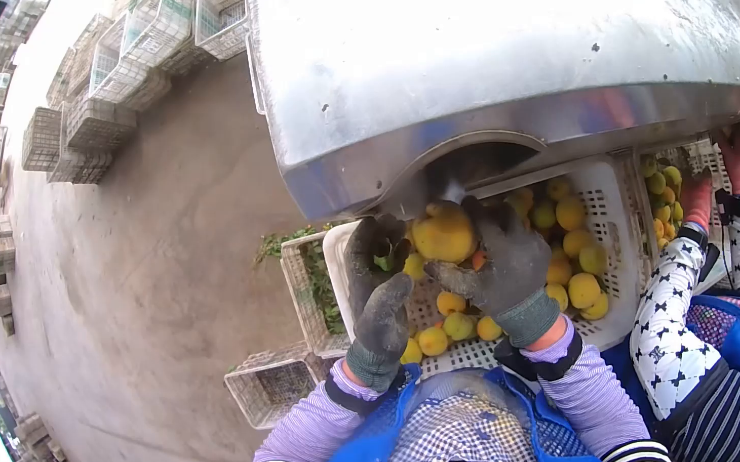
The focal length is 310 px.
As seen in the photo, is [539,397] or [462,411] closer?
[462,411]

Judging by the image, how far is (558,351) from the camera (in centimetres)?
24.8

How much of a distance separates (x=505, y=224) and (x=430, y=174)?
0.501ft

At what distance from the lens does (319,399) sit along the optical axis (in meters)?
0.310

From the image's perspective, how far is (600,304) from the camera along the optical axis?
493 millimetres

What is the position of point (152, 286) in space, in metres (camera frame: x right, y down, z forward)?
(-1.501, 0.345, 1.715)

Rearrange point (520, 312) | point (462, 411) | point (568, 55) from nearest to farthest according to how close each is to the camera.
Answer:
point (568, 55) → point (462, 411) → point (520, 312)

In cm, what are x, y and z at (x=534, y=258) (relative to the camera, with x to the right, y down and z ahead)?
(14.9, 2.4, 25.3)

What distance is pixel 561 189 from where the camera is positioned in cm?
57.0

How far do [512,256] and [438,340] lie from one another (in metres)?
0.426

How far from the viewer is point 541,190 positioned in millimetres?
603

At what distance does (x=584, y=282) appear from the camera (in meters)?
0.482

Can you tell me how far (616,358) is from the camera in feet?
1.281

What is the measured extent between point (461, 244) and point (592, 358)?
204mm

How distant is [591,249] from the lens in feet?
1.622

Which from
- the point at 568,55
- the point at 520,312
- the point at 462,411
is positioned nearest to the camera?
the point at 568,55

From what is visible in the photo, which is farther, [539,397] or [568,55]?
[539,397]

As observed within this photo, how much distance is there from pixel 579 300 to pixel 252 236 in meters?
1.518

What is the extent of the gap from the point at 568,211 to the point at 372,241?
0.483 metres

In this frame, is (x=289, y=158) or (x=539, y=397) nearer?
(x=289, y=158)

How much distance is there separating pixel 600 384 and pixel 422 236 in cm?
26.4

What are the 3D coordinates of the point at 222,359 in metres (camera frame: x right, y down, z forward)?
(-1.013, 0.838, 1.790)

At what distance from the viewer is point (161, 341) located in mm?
1656
